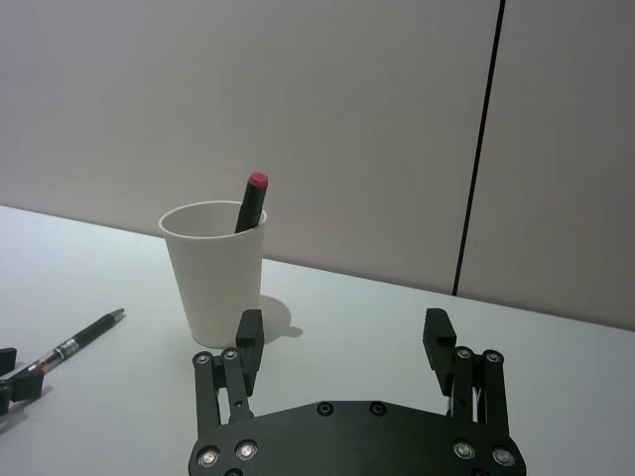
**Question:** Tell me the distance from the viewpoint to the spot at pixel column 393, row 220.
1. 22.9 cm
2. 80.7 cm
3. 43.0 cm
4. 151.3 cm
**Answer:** 3

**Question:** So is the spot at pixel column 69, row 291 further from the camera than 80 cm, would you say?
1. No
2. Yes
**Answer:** 1

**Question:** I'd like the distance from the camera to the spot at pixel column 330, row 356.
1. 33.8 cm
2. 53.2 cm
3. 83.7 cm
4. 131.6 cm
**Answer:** 1

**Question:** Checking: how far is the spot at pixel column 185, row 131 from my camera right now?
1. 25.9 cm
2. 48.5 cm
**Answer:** 2

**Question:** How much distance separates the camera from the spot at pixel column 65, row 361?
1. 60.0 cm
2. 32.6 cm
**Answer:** 2

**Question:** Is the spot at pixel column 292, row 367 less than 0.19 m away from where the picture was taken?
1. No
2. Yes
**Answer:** 1

